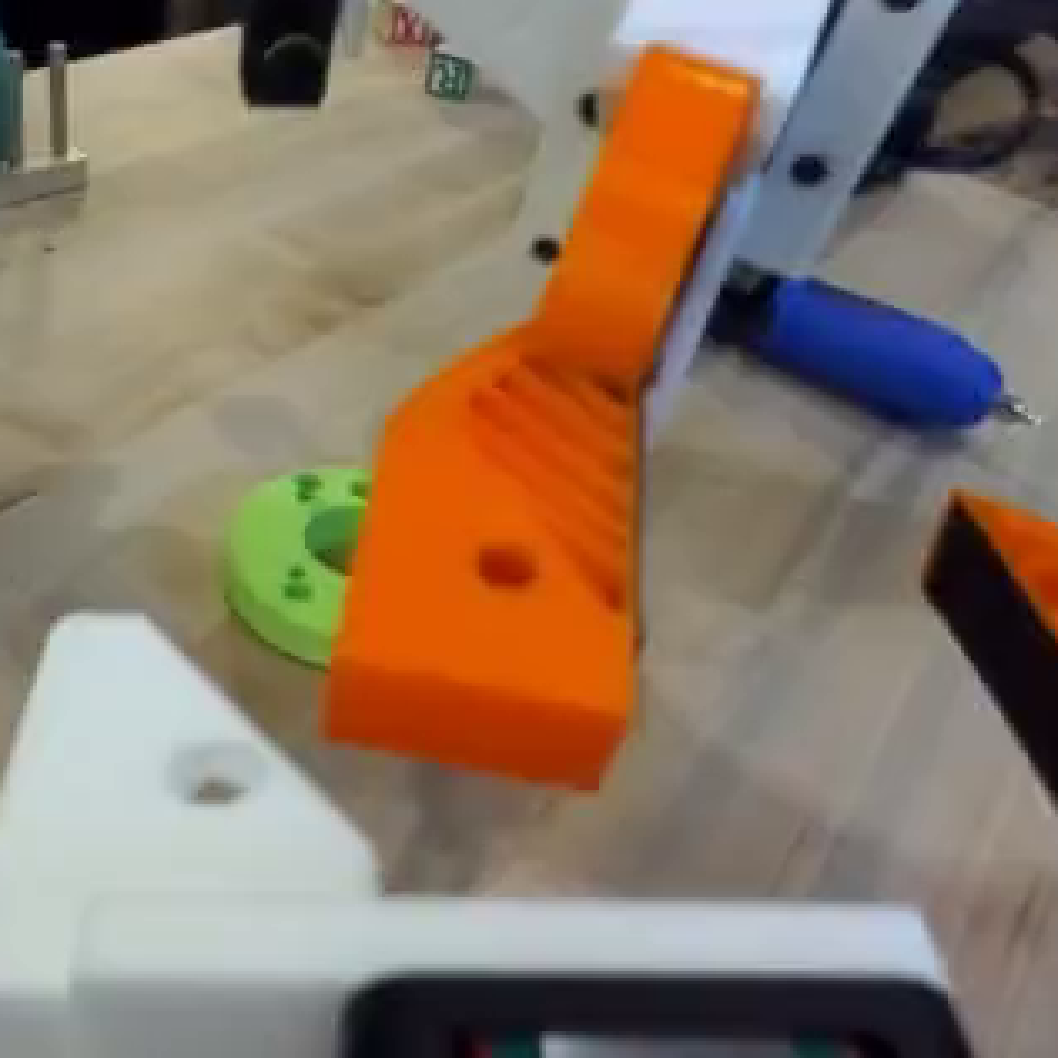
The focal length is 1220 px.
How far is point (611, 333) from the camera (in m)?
0.18
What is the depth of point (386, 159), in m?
0.74
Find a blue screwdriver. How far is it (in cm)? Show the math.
Pixel: (848, 343)
Edge pixels: (862, 406), (898, 312)
Size in pixels = √((898 − 862)² + (406 − 312)²) = 101 px
Real size ≈ 4.5 cm
Depth = focal length × real size / size in pixels = 1220 × 4.5 / 101 = 54.4 cm
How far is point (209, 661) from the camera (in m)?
0.38
